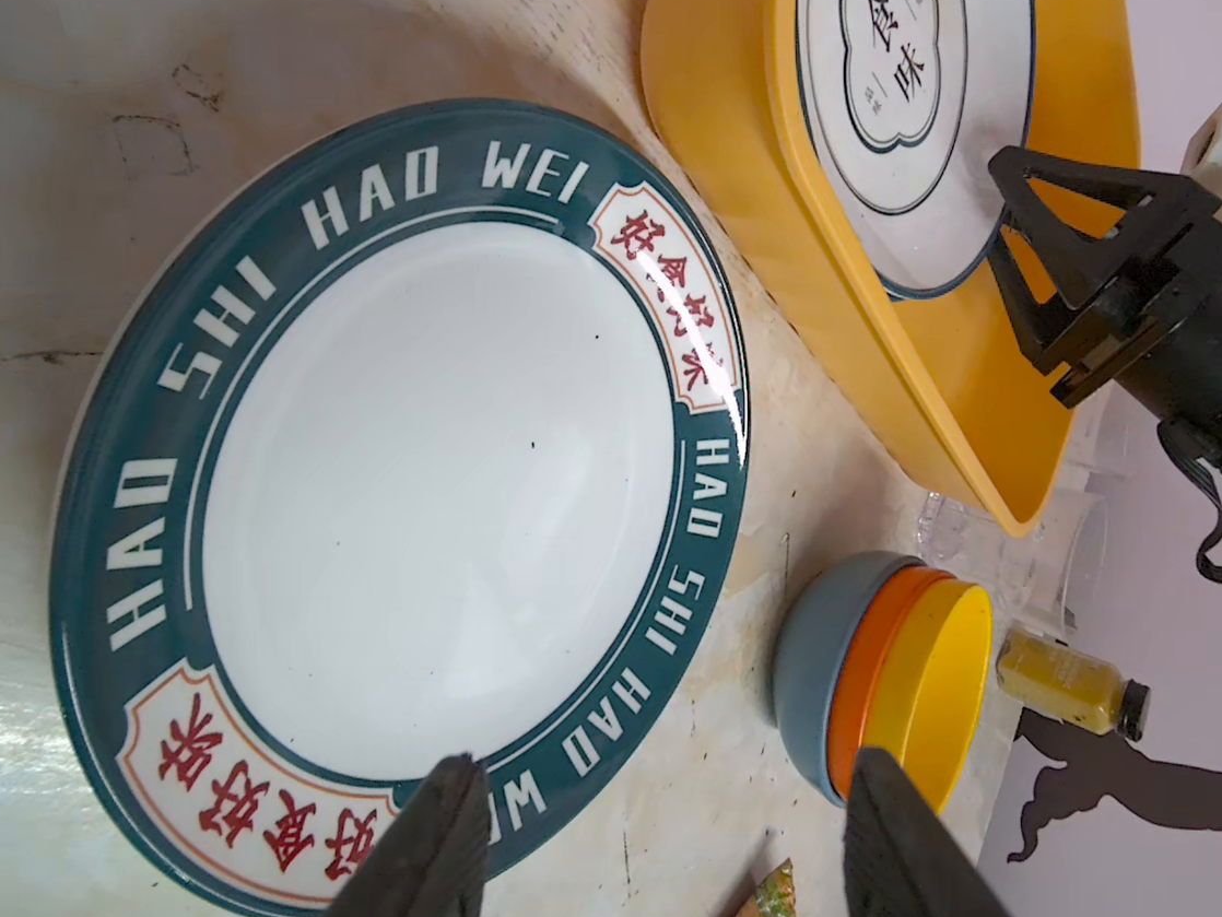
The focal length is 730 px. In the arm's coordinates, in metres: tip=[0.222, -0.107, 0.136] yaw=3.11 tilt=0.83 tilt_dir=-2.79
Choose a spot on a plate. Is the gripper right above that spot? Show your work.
Plate: at (410, 463)
Spot straight below the gripper: (299, 549)
Error right in the picture ≈ 0.030 m
Error up in the picture ≈ 0.013 m
Picture right, in the arm's axes = (cos(yaw), sin(yaw)) = (cos(3.11), sin(3.11)) = (-1.000, 0.032)
Picture up, in the arm's axes = (-sin(yaw), cos(yaw)) = (-0.032, -1.000)
Move = error right × picture right + error up × picture up = 0.030 × (-1.000, 0.032) + 0.013 × (-0.032, -1.000) = (-0.030, -0.012) m
Goal = tip + move = (0.222, -0.107) + (-0.030, -0.012) = (0.192, -0.119) m
Length of the move = √((-0.030)² + (-0.012)²) = 0.032 m
Lined up (within 0.02 m)? 0.032 ≥ 0.02, so no
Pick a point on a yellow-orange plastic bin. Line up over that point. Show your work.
Yellow-orange plastic bin: at (752, 150)
Spot straight below the gripper: (299, 549)
Error right in the picture ≈ 0.116 m
Error up in the picture ≈ 0.090 m
Picture right, in the arm's axes = (cos(yaw), sin(yaw)) = (cos(3.11), sin(3.11)) = (-1.000, 0.032)
Picture up, in the arm's axes = (-sin(yaw), cos(yaw)) = (-0.032, -1.000)
Move = error right × picture right + error up × picture up = 0.116 × (-1.000, 0.032) + 0.090 × (-0.032, -1.000) = (-0.119, -0.086) m
Goal = tip + move = (0.222, -0.107) + (-0.119, -0.086) = (0.103, -0.193) m
Length of the move = √((-0.119)² + (-0.086)²) = 0.147 m
Lined up already (within 0.02 m)? 0.147 ≥ 0.02, so no
